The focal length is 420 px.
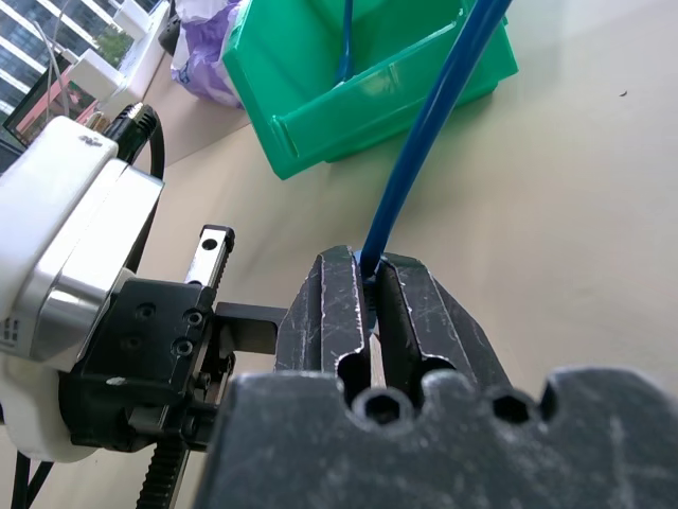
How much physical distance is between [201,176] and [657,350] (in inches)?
12.02

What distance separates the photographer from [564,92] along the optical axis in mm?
166

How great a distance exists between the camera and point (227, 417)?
0.047 metres

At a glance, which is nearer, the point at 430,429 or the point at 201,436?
the point at 430,429

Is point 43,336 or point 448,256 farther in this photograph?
point 448,256

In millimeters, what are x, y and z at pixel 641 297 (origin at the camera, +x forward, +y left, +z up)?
(118, -88, -13)

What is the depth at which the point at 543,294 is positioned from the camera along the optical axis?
5.35 inches

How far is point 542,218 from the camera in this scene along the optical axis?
5.83 inches

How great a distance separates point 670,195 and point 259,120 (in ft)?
0.545

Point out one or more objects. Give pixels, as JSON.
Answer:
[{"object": "blue cable", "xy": [427, 137]}]

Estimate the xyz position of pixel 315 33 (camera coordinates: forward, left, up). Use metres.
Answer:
(0.260, 0.010, 0.138)

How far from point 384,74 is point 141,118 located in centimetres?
10.2

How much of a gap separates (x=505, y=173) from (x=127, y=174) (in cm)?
13.7

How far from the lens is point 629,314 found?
11.7 centimetres

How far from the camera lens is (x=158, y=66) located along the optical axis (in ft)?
1.788

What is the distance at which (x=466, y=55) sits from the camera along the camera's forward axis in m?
0.075

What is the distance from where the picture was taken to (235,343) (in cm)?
15.4

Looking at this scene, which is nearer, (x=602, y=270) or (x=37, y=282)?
(x=37, y=282)
